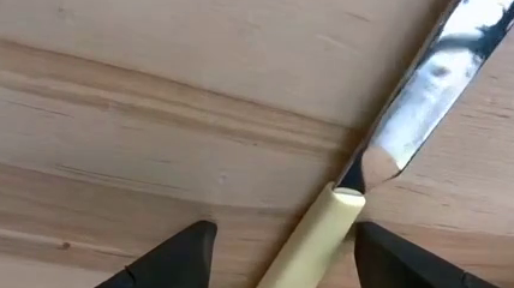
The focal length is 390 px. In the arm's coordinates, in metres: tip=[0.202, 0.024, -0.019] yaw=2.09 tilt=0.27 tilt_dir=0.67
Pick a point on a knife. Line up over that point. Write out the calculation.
Knife: pixel (326, 225)
Spot straight below the gripper: (285, 241)
Offset right in the picture ~ 0.007 m
Offset up in the picture ~ 0.018 m
Picture right, in the arm's axes = (cos(yaw), sin(yaw)) = (cos(2.09), sin(2.09)) = (-0.496, 0.868)
Picture up, in the arm's axes = (-sin(yaw), cos(yaw)) = (-0.868, -0.496)
Move = offset right * picture right + offset up * picture up = 0.007 * (-0.496, 0.868) + 0.018 * (-0.868, -0.496) = (-0.019, -0.003) m
New position = tip + move = (0.202, 0.024) + (-0.019, -0.003) = (0.183, 0.021) m
Distance to move = sqrt((-0.019)**2 + (-0.003)**2) = 0.019 m
Lined up before the move (within 0.02 m)? 0.019 < 0.02, so yes
